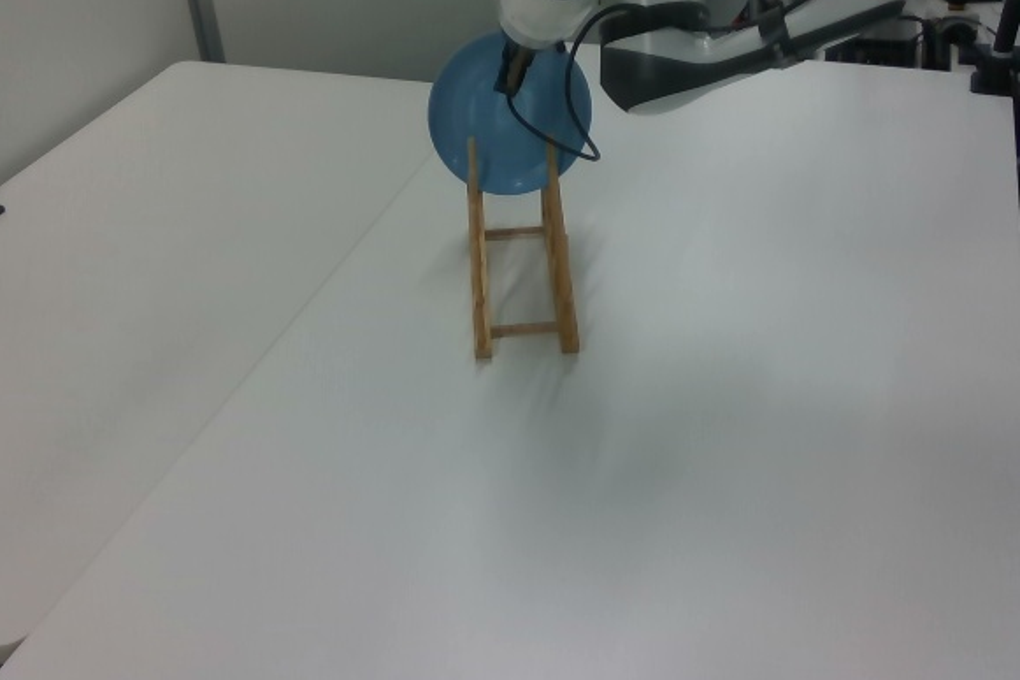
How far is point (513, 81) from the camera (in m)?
1.157
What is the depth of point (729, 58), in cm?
92.7
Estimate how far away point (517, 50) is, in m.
1.141
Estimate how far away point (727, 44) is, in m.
0.927
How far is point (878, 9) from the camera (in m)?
0.873
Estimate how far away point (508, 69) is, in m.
1.152
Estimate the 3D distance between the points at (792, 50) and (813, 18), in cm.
3.0
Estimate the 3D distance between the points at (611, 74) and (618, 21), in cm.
4.6
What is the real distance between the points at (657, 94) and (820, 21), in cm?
14.7
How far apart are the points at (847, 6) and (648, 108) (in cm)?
18.6
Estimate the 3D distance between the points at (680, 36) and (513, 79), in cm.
25.3
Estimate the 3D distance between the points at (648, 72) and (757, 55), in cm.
9.3
